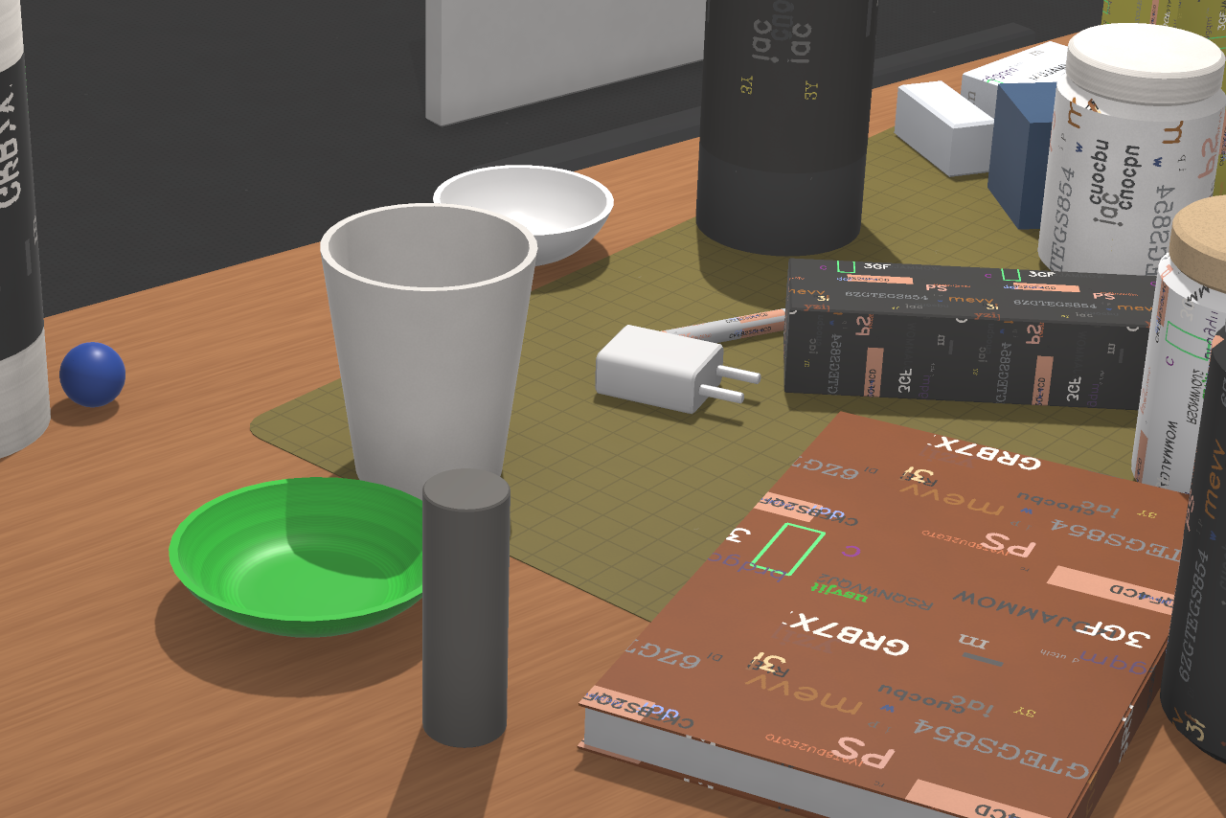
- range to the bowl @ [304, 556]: 0.94 m
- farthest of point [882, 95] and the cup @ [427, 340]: point [882, 95]
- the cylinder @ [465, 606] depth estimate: 0.82 m
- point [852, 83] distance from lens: 1.17 m
